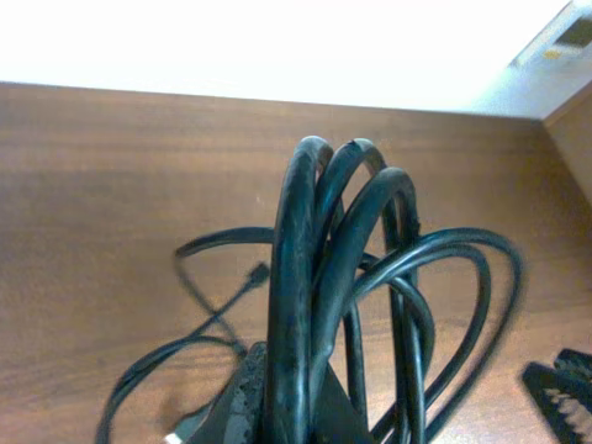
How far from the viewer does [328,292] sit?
84mm

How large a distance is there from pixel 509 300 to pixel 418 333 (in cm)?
57.6

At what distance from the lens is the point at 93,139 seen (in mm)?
549

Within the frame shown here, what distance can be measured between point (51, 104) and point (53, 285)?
267 millimetres

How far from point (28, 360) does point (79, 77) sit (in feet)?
1.275

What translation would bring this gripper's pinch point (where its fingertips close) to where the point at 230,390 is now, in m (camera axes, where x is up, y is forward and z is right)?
(0.004, -0.025, -0.010)

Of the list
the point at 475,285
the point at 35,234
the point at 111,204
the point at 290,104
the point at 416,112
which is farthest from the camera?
the point at 416,112

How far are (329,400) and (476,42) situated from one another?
74.2 centimetres

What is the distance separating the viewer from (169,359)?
1.483ft

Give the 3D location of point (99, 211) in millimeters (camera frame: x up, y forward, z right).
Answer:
(13, 506, -250)

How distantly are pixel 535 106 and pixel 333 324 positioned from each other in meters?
0.976

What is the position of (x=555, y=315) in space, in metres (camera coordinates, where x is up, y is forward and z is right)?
(-0.154, 0.657, 0.429)

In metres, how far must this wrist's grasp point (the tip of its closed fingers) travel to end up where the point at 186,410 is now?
0.397

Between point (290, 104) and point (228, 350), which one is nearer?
point (228, 350)

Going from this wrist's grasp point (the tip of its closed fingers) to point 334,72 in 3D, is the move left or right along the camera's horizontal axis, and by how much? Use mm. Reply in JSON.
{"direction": "right", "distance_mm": 66}

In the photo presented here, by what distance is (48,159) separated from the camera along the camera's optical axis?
517 mm

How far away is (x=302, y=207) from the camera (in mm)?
83

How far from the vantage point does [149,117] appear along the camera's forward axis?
0.594 m

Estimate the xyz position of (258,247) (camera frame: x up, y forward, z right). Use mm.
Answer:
(-35, 551, -52)

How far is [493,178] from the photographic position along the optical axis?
2.530ft

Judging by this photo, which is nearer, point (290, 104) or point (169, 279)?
point (169, 279)

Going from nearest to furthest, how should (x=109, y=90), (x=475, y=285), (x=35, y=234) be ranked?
(x=35, y=234) < (x=109, y=90) < (x=475, y=285)

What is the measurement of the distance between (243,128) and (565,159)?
716mm

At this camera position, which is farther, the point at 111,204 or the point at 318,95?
the point at 318,95

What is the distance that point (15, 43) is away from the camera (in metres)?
0.507

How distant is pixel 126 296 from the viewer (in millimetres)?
469

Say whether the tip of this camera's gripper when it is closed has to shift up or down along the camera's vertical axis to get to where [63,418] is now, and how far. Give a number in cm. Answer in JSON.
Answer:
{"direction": "down", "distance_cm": 16.3}
